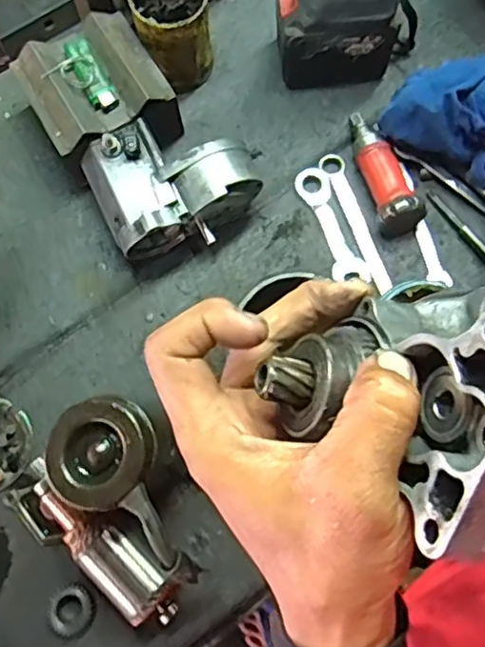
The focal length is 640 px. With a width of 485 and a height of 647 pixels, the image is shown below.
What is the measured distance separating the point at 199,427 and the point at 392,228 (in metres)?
0.42

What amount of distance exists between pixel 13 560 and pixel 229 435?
414mm

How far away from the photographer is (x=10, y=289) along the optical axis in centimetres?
62.6

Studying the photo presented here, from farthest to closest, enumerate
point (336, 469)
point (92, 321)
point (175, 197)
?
point (92, 321)
point (175, 197)
point (336, 469)

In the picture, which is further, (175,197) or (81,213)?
(81,213)

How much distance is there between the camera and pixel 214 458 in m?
0.25

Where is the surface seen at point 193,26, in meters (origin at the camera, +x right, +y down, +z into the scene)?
(-0.046, -0.280, 0.566)

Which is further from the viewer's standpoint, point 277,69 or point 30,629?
point 277,69

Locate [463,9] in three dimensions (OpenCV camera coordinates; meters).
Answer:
(0.258, -0.367, 0.685)

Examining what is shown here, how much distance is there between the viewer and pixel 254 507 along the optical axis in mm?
246

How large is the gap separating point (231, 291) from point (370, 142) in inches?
8.07

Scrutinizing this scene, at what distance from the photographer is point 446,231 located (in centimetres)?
62.0

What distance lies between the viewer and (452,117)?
1.777ft

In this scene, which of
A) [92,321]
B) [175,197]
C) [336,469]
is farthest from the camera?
[92,321]

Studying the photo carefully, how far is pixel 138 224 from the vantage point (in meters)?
0.55

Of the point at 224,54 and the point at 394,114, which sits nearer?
the point at 394,114

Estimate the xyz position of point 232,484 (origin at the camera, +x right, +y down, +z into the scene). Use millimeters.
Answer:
(-3, 58, 249)

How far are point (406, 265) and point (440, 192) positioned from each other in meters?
0.09

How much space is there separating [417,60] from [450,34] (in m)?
0.05

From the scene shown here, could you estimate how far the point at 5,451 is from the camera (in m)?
0.58

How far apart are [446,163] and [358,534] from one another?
47.6 cm

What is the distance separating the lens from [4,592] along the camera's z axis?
584 millimetres

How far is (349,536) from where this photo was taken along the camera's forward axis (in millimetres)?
223
